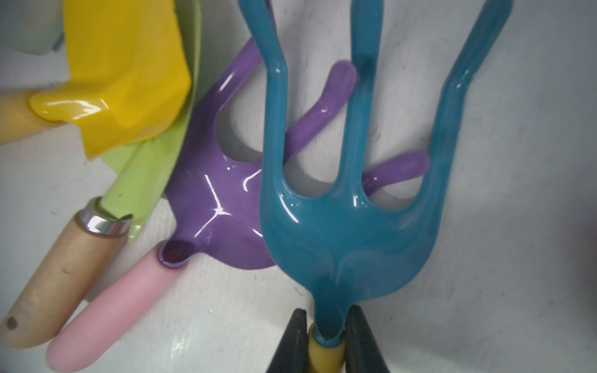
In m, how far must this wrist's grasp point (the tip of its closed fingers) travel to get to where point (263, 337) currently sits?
0.043

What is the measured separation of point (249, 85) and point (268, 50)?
21 millimetres

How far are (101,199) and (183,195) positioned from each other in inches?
1.53

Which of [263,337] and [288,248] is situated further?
[263,337]

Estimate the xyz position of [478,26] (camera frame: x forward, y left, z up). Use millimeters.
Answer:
(72, -57, 55)

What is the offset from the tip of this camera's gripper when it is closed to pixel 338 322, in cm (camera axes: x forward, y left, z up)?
(-1.6, -0.4, 0.6)

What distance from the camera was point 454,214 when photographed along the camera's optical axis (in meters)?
0.085

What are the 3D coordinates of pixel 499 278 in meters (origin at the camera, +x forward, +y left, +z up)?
(0.086, -0.077, -0.033)

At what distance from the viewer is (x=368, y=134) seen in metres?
0.084

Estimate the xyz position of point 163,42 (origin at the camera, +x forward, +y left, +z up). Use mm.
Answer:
(73, 52, 50)

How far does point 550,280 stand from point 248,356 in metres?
0.145

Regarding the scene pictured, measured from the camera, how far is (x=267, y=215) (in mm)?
86

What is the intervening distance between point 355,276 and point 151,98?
4.02 inches

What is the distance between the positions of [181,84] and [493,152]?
0.117 metres

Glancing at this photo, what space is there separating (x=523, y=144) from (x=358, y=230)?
0.068 metres

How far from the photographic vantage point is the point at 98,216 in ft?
0.317

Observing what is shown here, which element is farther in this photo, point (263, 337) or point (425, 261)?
point (263, 337)

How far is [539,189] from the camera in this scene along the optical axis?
7.8 centimetres

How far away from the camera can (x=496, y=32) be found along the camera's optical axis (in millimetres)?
71

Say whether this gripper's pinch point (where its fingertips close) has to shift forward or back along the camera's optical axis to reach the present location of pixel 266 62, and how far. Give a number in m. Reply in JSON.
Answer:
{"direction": "back", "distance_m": 0.021}

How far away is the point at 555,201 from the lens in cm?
7.8

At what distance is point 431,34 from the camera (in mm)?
76

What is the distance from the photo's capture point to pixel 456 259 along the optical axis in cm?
8.8

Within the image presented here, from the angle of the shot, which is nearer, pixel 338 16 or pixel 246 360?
pixel 338 16

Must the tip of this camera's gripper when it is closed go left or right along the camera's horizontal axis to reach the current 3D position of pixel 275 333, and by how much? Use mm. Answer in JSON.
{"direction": "left", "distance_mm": 25}
